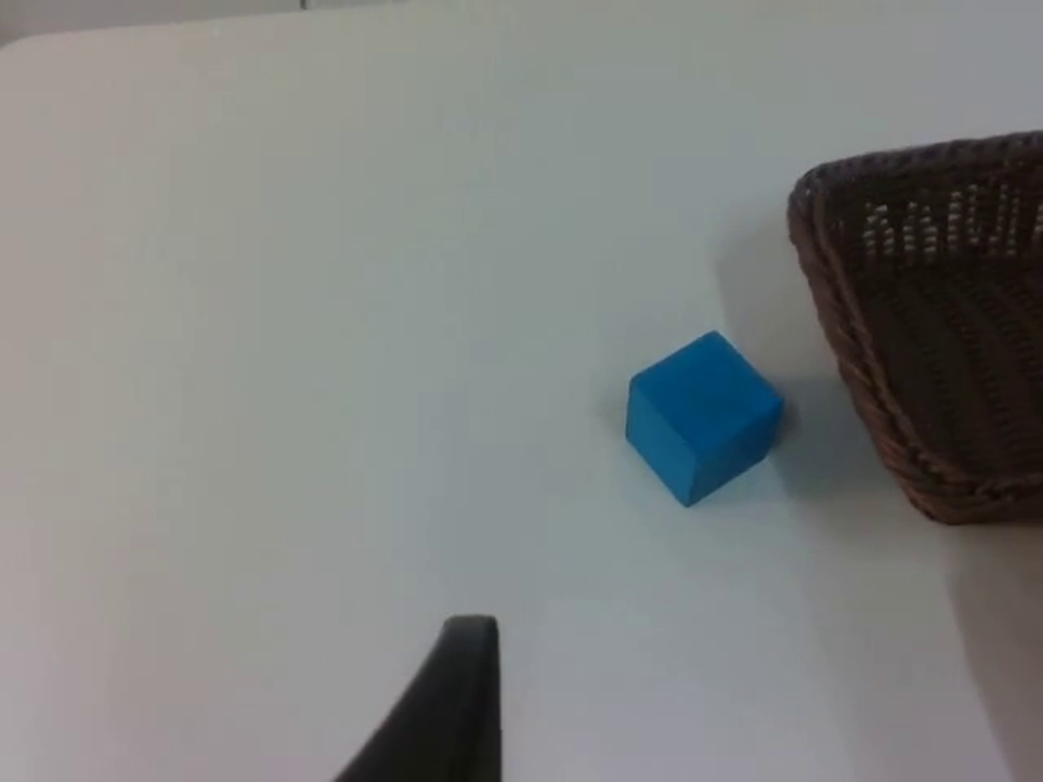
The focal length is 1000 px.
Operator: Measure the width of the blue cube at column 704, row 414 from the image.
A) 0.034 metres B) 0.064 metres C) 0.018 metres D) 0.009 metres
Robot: B) 0.064 metres
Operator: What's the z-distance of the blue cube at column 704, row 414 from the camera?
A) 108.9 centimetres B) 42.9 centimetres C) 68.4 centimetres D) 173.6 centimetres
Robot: B) 42.9 centimetres
